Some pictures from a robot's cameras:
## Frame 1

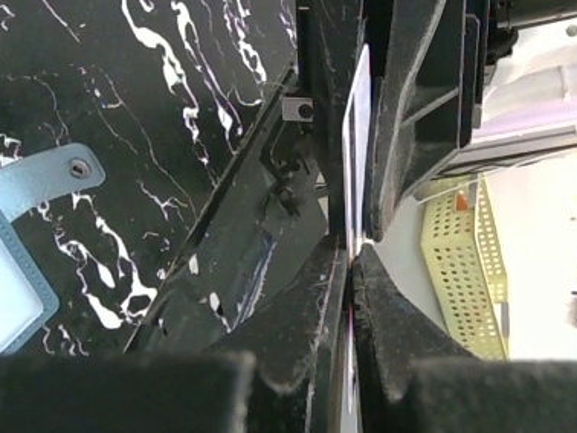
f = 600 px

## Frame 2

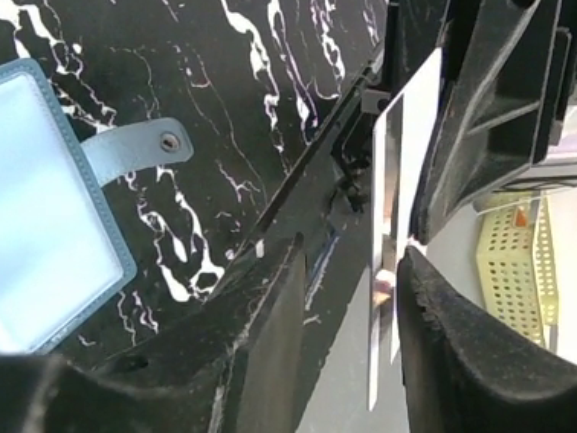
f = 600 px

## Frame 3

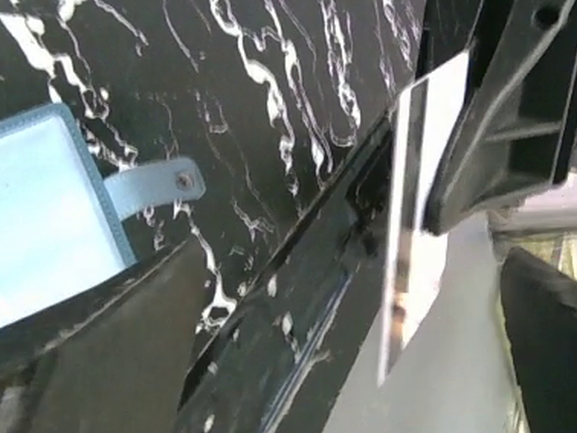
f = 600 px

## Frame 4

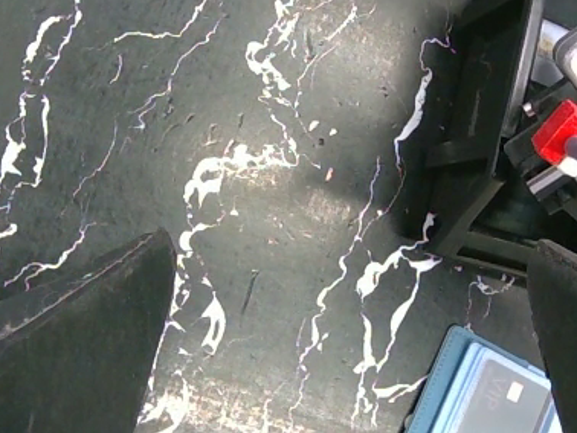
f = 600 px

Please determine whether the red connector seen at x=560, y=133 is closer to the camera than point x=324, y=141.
yes
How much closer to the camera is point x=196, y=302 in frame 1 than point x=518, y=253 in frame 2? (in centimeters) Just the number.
41.3
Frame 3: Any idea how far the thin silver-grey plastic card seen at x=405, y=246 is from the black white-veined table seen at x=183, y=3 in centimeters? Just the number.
24.7
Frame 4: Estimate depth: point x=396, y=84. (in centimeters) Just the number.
34.4
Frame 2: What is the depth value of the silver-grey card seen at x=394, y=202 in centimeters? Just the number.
14.5
